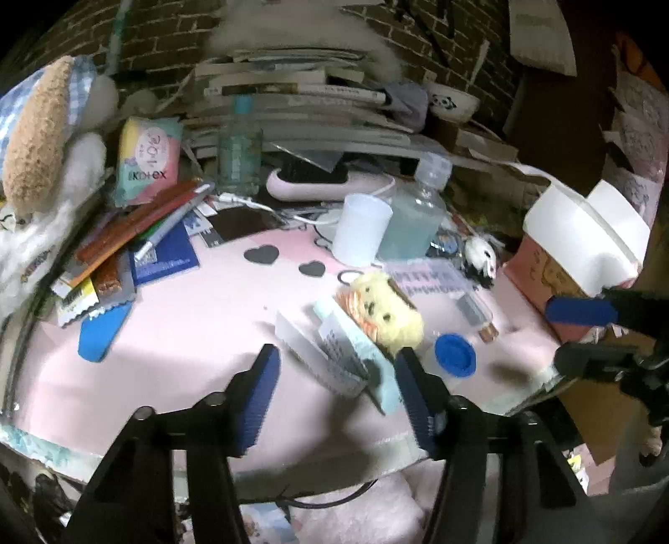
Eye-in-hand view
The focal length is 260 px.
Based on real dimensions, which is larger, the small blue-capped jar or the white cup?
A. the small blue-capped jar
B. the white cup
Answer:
B
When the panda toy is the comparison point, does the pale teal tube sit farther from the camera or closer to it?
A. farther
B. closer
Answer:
B
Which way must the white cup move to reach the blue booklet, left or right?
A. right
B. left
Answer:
B
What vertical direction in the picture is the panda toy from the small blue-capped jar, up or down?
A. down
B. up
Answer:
B
